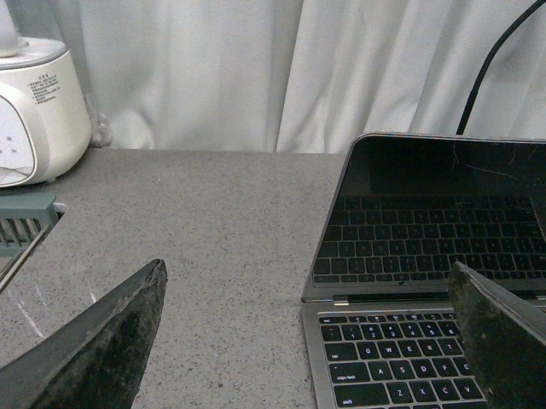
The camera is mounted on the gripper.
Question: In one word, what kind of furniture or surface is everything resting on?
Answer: Table

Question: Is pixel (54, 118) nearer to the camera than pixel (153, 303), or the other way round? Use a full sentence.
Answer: Between pixel (153, 303) and pixel (54, 118), the lens is nearest to pixel (153, 303).

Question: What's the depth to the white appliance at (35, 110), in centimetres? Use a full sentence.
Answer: From where the picture was taken, the white appliance at (35, 110) is about 44.3cm away.

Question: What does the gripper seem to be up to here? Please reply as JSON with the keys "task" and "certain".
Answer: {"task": "possibly reaching toward or handling the open laptop", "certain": false}

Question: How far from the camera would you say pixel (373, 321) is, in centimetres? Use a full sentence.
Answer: From the look of it, pixel (373, 321) is 33.5cm from the camera.

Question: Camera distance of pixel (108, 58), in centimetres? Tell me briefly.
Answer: Measured from the camera, pixel (108, 58) is 56.0cm away.

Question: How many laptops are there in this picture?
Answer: There is one laptop.

